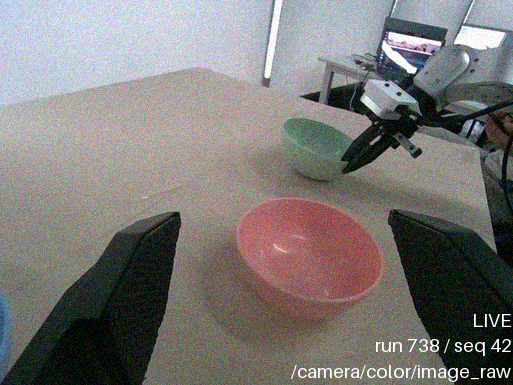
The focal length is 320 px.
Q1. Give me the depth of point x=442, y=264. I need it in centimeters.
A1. 7.5

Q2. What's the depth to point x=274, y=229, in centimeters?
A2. 34.2

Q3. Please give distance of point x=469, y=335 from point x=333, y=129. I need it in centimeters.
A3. 47.6

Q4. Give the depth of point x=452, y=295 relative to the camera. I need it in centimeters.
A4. 7.1

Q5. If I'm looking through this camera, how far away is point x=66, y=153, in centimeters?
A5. 45.6

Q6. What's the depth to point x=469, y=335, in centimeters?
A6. 6.6

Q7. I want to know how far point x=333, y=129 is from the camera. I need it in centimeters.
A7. 51.4

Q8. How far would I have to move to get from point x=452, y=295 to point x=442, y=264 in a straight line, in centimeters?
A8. 0.8

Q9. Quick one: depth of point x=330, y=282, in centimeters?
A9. 29.7

